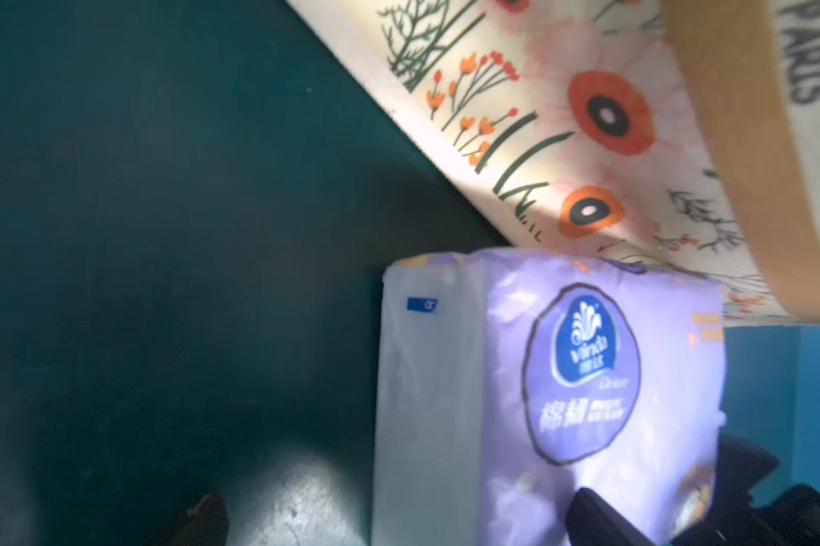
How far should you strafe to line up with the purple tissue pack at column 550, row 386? 3.8 centimetres right
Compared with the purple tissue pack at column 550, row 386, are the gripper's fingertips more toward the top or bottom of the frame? bottom
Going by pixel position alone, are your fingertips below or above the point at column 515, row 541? above
